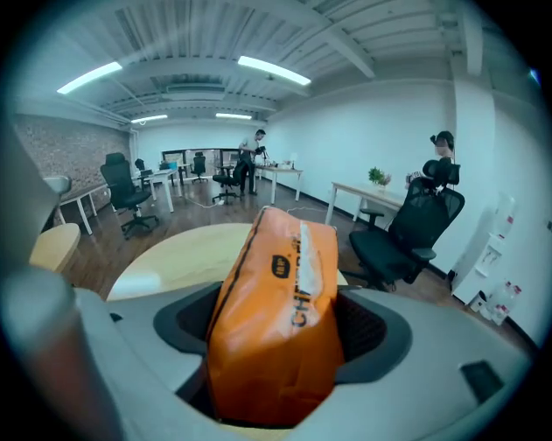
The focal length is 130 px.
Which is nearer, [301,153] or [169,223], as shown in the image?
[169,223]

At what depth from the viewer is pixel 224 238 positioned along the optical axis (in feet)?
1.381

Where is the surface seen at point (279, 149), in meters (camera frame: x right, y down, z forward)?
(0.122, -2.485, 4.277)

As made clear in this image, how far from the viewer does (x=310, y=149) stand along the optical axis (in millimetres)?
3090

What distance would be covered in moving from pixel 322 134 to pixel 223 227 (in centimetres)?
322.3

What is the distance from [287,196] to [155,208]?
10.472ft

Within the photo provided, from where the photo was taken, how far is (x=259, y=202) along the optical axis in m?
2.932

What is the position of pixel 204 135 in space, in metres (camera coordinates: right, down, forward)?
(-2.904, -3.454, 4.422)

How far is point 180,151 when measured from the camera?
4.422 meters

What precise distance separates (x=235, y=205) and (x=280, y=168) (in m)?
1.255

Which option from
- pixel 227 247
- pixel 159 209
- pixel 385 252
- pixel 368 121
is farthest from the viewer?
pixel 159 209

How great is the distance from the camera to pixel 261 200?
3.043 m

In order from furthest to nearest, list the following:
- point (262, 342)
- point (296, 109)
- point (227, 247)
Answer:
point (296, 109) → point (227, 247) → point (262, 342)

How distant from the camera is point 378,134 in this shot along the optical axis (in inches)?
64.20

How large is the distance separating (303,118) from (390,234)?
3.521 meters

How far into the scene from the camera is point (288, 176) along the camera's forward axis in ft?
13.827

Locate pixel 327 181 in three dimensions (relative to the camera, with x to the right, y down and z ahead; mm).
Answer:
(1186, -895, 2864)

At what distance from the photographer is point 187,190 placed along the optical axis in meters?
3.603

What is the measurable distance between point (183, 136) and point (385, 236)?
656.3 cm

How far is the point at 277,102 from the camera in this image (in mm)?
3587

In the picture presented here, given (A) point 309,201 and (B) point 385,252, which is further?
(A) point 309,201

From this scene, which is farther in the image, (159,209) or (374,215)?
(159,209)

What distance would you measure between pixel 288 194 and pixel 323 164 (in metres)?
1.242
